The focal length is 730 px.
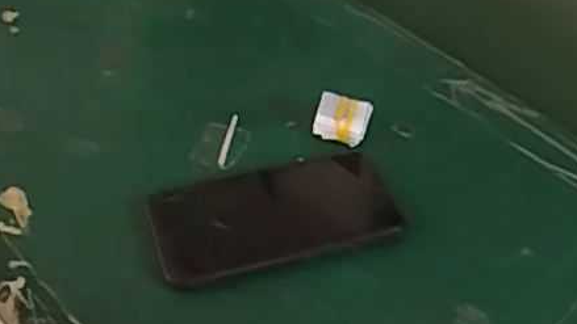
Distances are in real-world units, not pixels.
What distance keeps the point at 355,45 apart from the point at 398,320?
28.3 centimetres

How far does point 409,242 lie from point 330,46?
218 millimetres

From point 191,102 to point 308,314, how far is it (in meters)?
0.199

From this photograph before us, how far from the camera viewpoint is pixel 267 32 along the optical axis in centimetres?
62.0

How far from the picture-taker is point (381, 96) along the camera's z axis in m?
0.578

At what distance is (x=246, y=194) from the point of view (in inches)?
18.76

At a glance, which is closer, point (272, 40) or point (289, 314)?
point (289, 314)

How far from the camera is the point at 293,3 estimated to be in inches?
26.25

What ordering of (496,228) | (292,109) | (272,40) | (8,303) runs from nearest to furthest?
(8,303)
(496,228)
(292,109)
(272,40)

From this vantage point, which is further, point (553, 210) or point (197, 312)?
point (553, 210)

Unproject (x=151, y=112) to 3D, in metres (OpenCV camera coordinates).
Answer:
(-0.102, -0.037, 0.545)

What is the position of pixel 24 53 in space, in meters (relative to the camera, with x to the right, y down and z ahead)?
(-0.208, -0.086, 0.579)

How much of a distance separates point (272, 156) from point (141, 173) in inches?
3.75

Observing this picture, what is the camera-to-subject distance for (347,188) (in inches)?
19.08

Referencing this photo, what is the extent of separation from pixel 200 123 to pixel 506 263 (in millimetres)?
238

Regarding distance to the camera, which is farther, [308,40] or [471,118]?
[308,40]

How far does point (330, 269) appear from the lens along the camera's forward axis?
455 millimetres

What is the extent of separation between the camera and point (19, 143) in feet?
1.688

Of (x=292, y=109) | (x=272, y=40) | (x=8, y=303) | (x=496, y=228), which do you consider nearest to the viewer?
(x=8, y=303)

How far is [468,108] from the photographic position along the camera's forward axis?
56.9cm

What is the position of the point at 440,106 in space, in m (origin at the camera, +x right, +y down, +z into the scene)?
(0.119, -0.043, 0.571)

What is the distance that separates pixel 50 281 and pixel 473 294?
0.262 metres

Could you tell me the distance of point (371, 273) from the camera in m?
0.458
